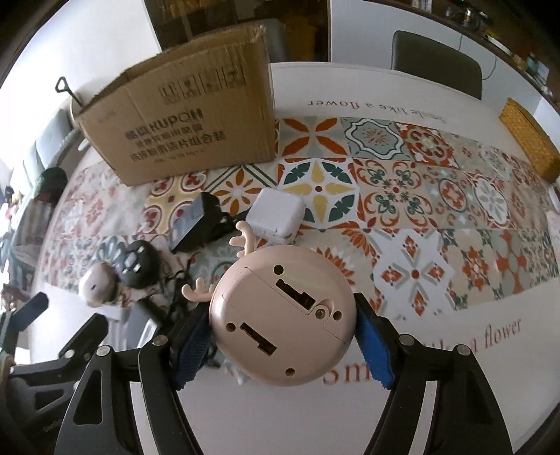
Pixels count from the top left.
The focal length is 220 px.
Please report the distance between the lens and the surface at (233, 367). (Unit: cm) 15.9 centimetres
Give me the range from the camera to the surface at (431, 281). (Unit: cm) 17.2 centimetres
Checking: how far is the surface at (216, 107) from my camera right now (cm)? 17.0 centimetres
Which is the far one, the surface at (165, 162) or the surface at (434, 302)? The surface at (165, 162)
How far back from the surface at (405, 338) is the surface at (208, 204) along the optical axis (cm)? 9.9 centimetres
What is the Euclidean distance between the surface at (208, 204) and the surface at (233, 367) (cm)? 14.1 centimetres
